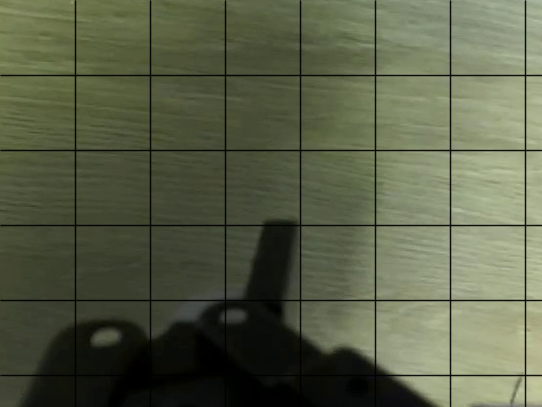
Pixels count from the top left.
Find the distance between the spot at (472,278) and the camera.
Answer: 312mm.
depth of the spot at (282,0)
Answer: 260mm.
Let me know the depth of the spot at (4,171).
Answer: 283mm.
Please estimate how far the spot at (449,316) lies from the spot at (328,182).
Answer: 87mm.
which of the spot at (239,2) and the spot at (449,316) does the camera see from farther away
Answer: The spot at (449,316).
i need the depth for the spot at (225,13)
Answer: 261mm.
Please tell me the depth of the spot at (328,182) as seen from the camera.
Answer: 290mm.
